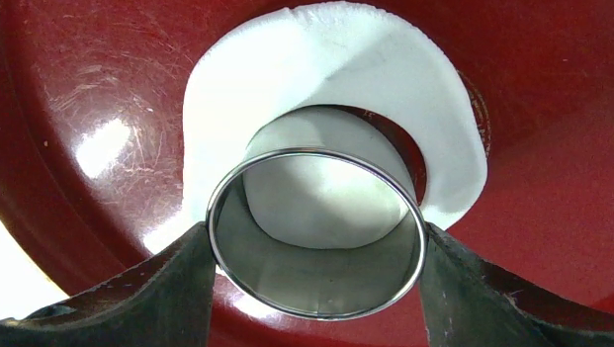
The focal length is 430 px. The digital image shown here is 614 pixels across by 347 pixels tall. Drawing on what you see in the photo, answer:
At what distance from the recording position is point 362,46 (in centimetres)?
13.1

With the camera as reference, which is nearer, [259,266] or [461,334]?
[461,334]

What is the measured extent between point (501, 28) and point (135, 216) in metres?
0.160

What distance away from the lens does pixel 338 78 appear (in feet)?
0.450

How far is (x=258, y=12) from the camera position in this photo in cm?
13.3

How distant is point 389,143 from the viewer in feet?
0.476

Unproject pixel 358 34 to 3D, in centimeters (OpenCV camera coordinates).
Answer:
(1.6, -4.2, 12.9)

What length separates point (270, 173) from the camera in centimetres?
15.2

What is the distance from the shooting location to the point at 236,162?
0.527ft

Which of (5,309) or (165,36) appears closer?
(165,36)

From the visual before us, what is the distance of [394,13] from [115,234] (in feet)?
0.501

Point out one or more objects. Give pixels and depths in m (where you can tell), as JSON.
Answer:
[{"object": "dumpling wrapper", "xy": [323, 202], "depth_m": 0.156}, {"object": "dough sheet", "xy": [333, 56], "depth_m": 0.133}, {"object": "steel ring cutter", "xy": [323, 284]}]

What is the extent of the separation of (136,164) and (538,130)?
5.89 inches

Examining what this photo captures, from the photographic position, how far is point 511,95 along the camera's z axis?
0.441 ft

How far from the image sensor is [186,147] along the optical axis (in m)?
0.161

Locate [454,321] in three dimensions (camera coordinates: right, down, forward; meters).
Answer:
(0.035, 0.035, 0.099)

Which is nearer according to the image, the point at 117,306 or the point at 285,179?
the point at 117,306

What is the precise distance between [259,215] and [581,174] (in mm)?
117
